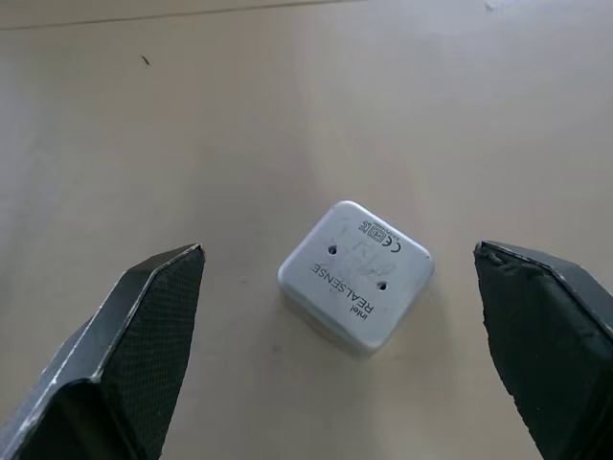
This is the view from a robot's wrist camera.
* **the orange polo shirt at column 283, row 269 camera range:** no orange polo shirt visible
* **the smooth pale wooden table at column 287, row 114 depth from viewpoint:** 17.9 cm
